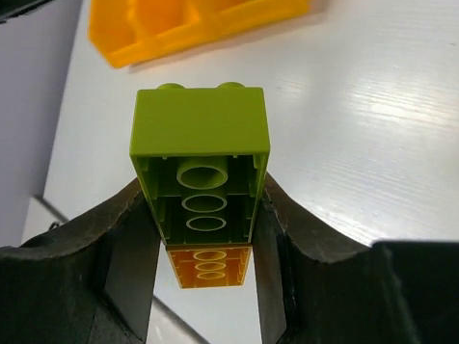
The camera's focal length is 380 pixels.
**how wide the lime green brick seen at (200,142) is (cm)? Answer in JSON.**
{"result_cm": 3.3}

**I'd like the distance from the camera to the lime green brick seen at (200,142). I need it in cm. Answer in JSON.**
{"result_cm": 8.9}

